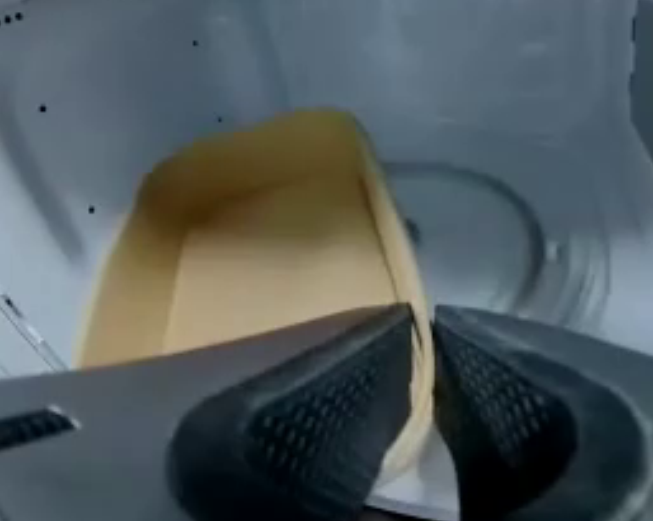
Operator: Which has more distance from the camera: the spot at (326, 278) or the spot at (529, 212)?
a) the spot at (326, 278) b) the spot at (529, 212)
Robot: b) the spot at (529, 212)
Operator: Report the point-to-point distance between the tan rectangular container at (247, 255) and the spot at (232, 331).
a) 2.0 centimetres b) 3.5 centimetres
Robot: b) 3.5 centimetres
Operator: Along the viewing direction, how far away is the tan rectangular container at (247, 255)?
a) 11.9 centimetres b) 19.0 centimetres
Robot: b) 19.0 centimetres
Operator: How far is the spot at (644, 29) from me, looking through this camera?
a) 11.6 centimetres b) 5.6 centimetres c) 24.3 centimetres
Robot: a) 11.6 centimetres
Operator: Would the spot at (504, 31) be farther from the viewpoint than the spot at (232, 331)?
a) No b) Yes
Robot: b) Yes
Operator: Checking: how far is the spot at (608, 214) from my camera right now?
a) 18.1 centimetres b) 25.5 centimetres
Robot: a) 18.1 centimetres
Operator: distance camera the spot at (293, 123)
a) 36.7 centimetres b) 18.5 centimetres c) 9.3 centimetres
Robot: b) 18.5 centimetres
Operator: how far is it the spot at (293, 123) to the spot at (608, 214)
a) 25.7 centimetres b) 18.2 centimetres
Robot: b) 18.2 centimetres
